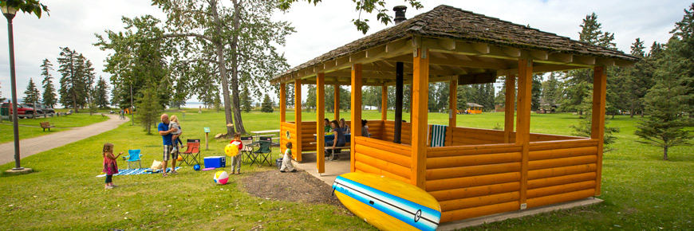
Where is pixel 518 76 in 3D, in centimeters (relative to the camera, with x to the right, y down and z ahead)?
(282, -63, 508)

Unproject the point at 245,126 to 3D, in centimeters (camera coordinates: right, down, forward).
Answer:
(-973, 103, 2969)

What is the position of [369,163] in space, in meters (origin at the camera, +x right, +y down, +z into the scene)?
(0.43, 0.91, 5.82)

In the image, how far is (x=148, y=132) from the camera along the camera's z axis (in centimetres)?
2164

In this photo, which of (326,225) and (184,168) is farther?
(184,168)

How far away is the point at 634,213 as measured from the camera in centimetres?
547

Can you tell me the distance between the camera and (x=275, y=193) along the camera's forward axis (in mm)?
6438

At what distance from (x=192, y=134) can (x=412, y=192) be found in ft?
69.8

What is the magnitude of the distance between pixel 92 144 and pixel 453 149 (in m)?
17.2

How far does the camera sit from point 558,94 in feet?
198

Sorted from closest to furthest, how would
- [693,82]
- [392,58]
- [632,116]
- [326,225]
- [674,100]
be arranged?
[326,225]
[392,58]
[674,100]
[693,82]
[632,116]

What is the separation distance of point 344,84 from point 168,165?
21.4 ft

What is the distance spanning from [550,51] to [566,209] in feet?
9.27

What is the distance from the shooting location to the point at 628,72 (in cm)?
4359

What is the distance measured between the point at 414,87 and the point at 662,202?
6.03 metres

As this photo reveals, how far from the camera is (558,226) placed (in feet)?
15.6

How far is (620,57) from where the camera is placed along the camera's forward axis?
18.2 feet

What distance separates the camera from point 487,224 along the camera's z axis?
15.4 ft

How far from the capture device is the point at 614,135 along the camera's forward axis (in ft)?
79.6

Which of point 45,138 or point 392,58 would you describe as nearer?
point 392,58

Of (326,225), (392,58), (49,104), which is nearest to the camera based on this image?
(326,225)

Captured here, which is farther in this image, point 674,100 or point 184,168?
point 674,100

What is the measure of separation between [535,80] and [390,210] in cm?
5631
